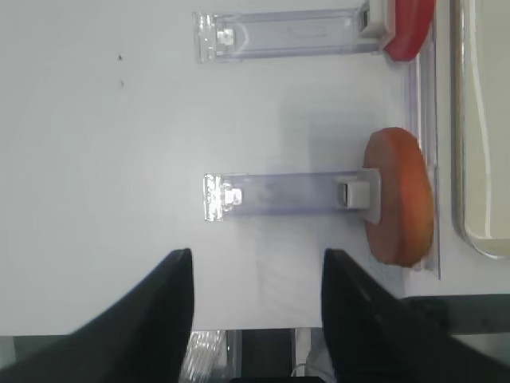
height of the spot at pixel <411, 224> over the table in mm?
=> 95 millimetres.
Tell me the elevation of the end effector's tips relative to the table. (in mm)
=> 198 millimetres.
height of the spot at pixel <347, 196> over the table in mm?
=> 40 millimetres.
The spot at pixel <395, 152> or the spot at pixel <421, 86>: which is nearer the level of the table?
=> The spot at pixel <421, 86>.
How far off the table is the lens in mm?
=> 318 millimetres.
